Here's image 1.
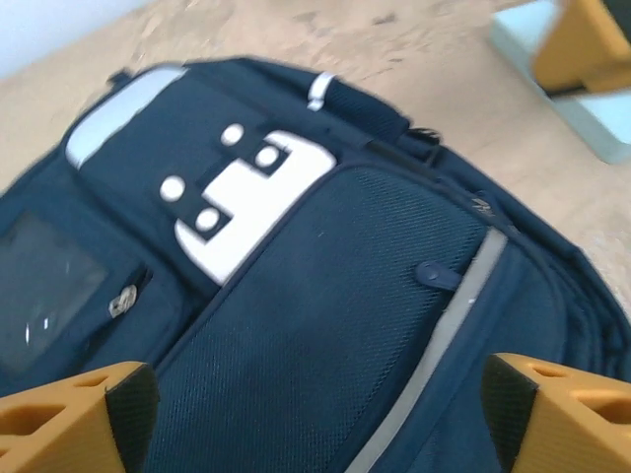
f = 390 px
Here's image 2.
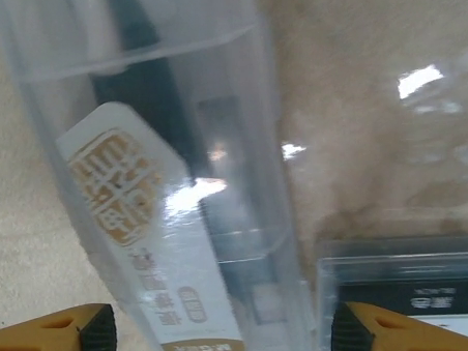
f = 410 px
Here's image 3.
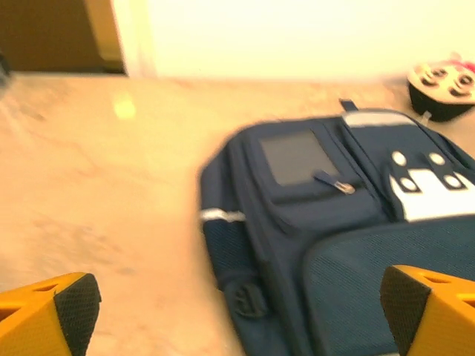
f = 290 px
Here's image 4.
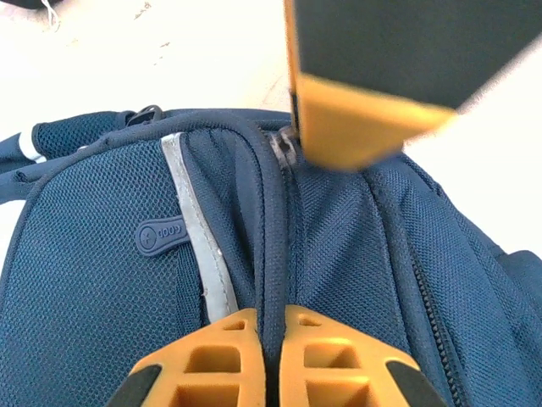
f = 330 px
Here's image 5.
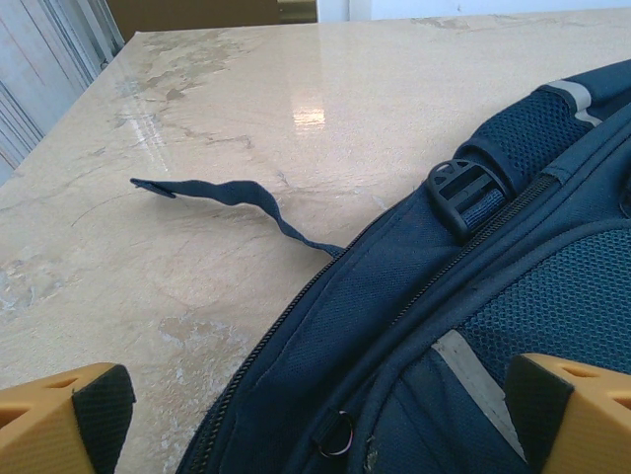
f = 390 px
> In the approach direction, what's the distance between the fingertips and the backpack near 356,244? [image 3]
14.6 centimetres
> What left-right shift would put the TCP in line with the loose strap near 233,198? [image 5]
5.1 centimetres to the left
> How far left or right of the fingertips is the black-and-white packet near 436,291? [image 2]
5.1 centimetres to the right
